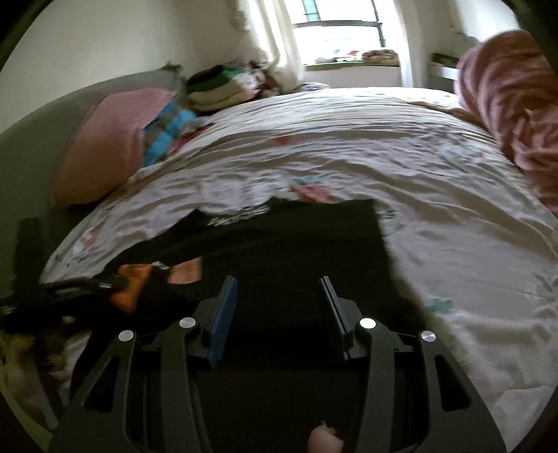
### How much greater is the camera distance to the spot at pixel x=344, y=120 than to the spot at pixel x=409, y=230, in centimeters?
roughly 38.1 cm

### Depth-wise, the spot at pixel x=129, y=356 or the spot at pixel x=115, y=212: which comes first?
the spot at pixel x=129, y=356

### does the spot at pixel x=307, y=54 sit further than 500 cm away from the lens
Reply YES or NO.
NO

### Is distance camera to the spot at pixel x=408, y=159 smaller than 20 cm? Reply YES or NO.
NO

